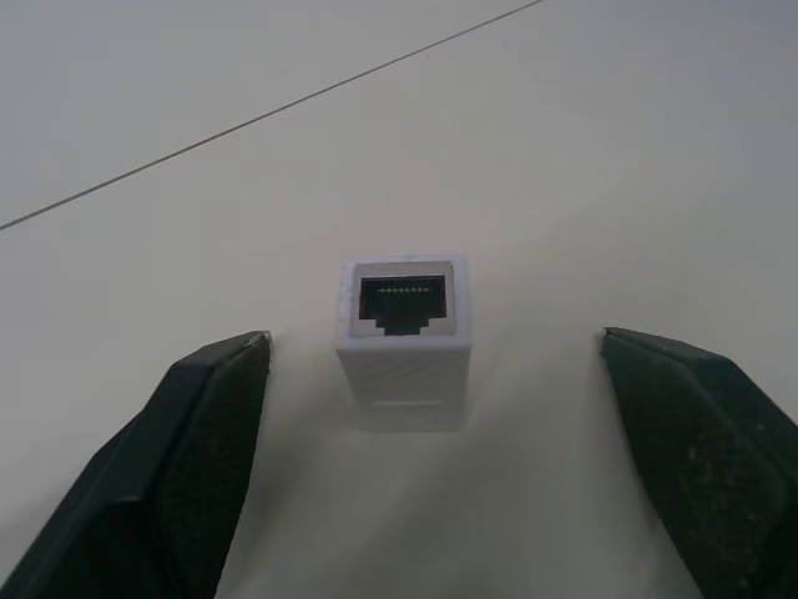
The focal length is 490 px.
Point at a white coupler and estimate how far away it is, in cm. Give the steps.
Location: (404, 343)
Opposite edges: (338, 344), (470, 344)
Apparent size = 470 - 338 = 132 px
Physical size ≈ 2.0 cm
Depth = focal length * physical size / apparent size = 490 * 2.0 / 132 = 7.4 cm
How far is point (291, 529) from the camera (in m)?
0.086
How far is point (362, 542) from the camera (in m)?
0.084
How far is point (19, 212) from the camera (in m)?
0.142
